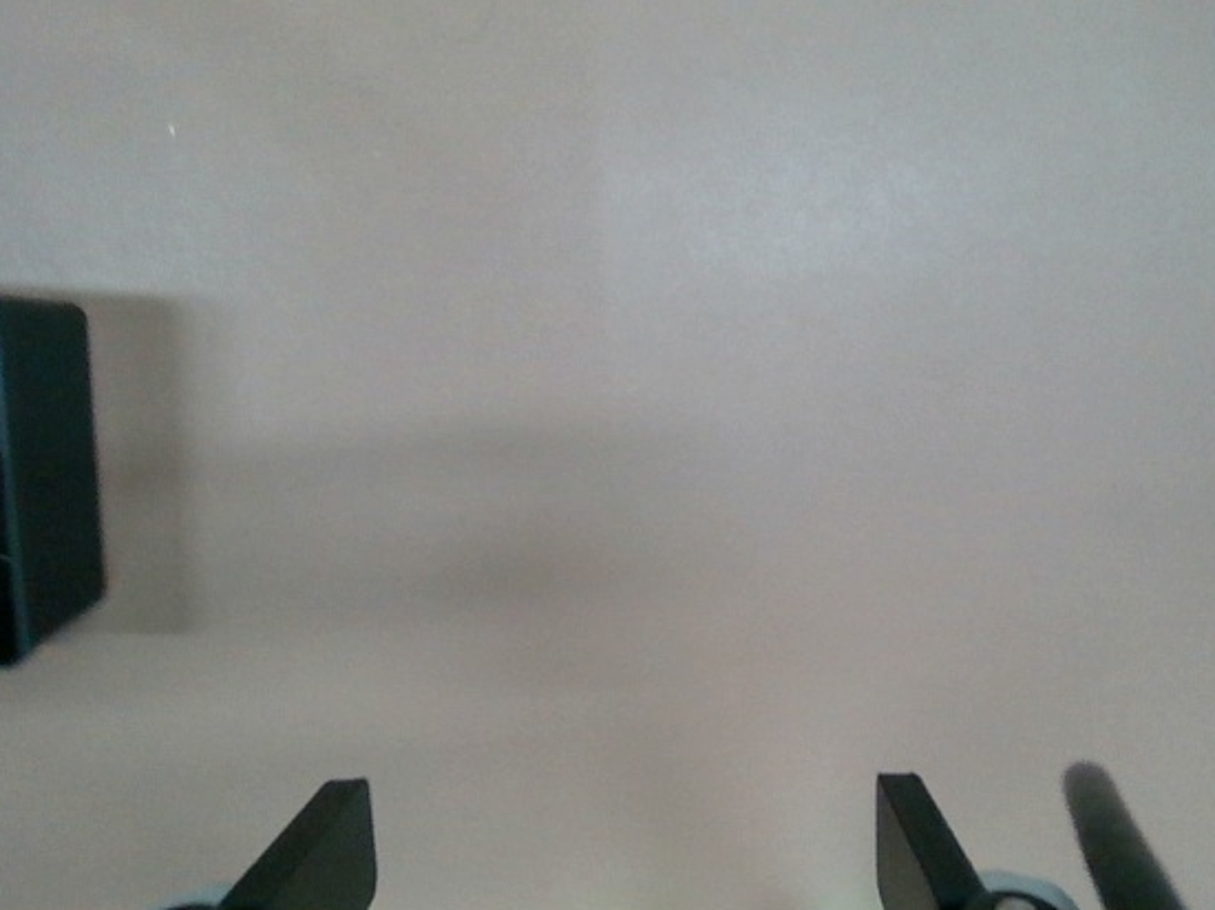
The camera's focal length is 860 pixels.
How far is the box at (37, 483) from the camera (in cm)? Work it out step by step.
Real size ≈ 22.2 cm
Opposite edges: (37, 299), (37, 646)
Size in the image = 646 - 299 = 347 px
Distance = focal length · real size / size in the image = 860 · 22.2 / 347 = 55.0 cm
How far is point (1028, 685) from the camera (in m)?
0.684
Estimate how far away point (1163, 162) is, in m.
0.608
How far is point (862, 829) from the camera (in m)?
0.703
